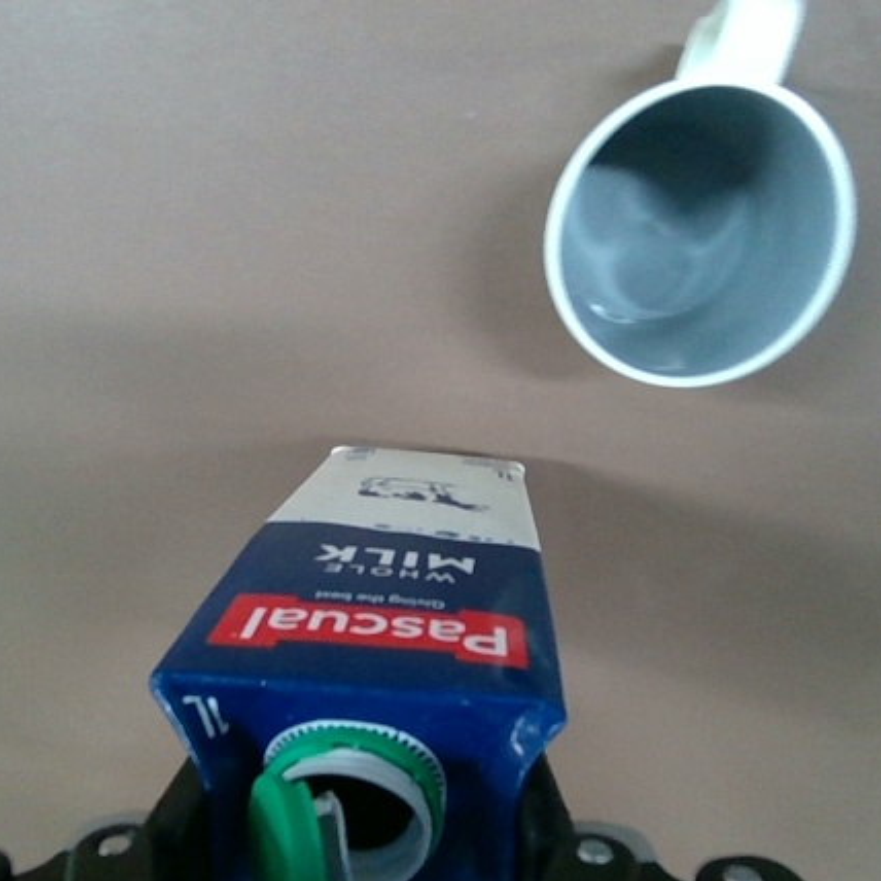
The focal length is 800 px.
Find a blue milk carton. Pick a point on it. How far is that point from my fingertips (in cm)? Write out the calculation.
Where the fingertips would meet: at (372, 804), depth ≈ 16.4 cm
Blue milk carton: at (359, 690), depth ≈ 12.1 cm
Ahead = object depth - fingertip depth = 12.1 - 16.4 = -4.3 cm
Right of the fingertips ≈ 0.1 cm
Down from the fingertips ≈ -3.4 cm
Straight-line distance = √(ahead² + right² + down²) = √((-4.3)² + 0.1² + (-3.4)²) = 5.5 cm
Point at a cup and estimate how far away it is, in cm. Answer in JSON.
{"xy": [700, 210], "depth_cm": 30.1}
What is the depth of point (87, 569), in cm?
40.0
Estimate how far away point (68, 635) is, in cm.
41.8
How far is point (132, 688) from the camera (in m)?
0.425
